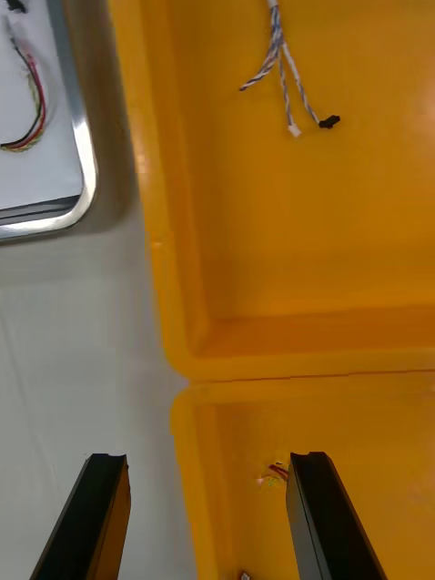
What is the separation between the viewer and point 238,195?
10.45 inches

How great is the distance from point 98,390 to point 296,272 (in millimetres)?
199

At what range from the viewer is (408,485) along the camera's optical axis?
0.31 metres

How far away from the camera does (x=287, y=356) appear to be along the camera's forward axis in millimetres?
226

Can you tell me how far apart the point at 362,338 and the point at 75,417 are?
259 mm

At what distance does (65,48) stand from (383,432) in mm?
383

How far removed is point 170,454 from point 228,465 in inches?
2.12

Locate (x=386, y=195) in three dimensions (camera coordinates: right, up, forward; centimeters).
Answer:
(11.9, 6.7, 25.5)

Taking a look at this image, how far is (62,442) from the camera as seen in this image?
33.6 cm

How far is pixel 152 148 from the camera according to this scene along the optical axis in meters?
0.20

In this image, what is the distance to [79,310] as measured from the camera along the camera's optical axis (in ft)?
1.00

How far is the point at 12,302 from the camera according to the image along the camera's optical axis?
1.017 ft

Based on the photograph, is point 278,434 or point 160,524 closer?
point 278,434

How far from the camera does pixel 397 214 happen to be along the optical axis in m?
0.26

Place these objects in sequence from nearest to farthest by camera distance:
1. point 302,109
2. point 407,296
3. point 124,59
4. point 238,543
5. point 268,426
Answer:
point 124,59 → point 302,109 → point 407,296 → point 268,426 → point 238,543

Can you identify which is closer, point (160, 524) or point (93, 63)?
point (93, 63)

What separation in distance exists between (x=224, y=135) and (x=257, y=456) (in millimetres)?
267

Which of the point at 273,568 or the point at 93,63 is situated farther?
the point at 273,568

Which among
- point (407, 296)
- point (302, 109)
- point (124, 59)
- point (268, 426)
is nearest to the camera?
point (124, 59)

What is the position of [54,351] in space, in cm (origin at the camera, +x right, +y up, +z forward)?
(-14.5, -5.4, 31.4)

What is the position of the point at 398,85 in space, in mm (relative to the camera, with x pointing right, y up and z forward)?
(120, 136, 237)

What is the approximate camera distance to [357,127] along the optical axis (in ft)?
0.81

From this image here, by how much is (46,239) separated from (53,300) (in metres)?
0.05
